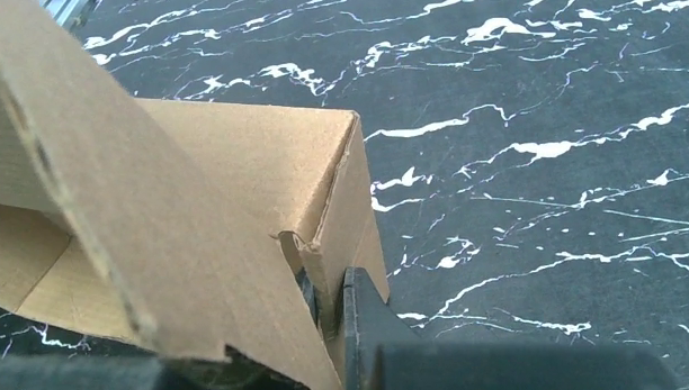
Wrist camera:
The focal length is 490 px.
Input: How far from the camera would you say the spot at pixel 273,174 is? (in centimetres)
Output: 13.5 cm from the camera.
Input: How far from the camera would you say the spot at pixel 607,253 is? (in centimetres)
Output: Approximately 19.7 cm.
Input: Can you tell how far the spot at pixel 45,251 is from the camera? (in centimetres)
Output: Depth: 19.3 cm.
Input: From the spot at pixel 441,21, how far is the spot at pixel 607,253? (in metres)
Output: They're about 0.220 m apart.
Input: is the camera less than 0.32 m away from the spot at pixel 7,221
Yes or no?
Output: yes
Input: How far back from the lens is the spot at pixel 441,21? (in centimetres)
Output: Looks like 35.4 cm.
